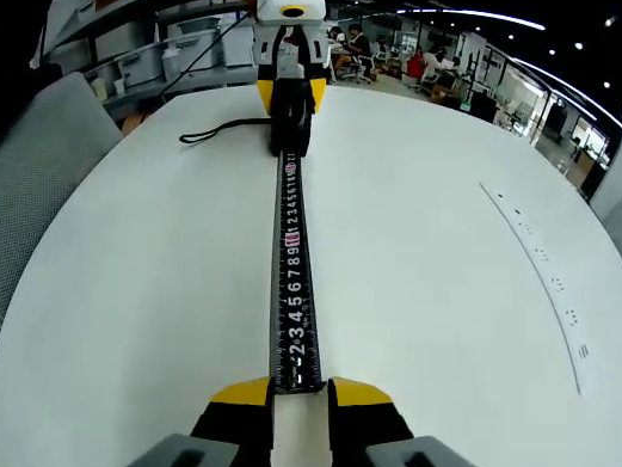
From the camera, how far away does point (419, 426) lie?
0.102 m

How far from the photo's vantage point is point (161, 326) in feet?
0.436

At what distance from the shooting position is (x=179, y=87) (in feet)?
3.011

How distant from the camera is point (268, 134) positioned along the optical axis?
328mm

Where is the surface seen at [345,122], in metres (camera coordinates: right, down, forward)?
(0.057, -0.183, 0.384)

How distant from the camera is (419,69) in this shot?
391.7cm

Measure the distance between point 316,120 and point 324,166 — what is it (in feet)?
0.502

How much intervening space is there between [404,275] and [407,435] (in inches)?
5.21

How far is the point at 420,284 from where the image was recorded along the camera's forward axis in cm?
17.2

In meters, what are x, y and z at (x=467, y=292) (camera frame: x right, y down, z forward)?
(0.125, 0.043, 0.170)

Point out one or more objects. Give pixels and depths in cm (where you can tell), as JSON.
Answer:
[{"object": "black tape measure case", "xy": [290, 114], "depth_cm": 25.1}, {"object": "white power strip", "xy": [544, 276]}]

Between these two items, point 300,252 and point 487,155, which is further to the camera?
point 487,155

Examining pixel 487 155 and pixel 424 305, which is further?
pixel 487 155

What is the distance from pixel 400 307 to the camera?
0.518ft

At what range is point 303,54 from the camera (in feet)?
0.882

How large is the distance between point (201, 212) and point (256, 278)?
0.295ft

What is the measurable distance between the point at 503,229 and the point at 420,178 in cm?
11.9

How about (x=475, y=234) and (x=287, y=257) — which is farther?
(x=475, y=234)
